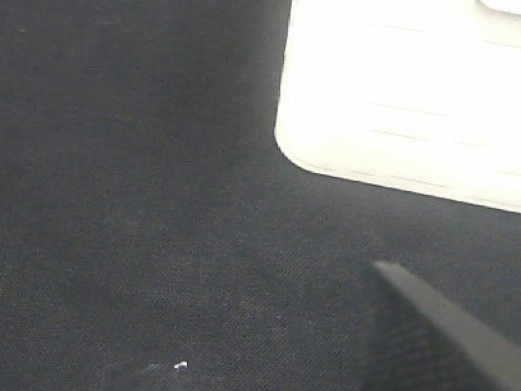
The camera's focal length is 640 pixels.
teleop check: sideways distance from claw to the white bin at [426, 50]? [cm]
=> Roughly 13.8 centimeters right.
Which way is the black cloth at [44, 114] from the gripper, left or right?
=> Pretty sure it's left.
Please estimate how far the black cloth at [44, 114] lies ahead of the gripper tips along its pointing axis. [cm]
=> Still 34.5 centimeters.
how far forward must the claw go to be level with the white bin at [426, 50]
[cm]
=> 22.6 centimeters forward.
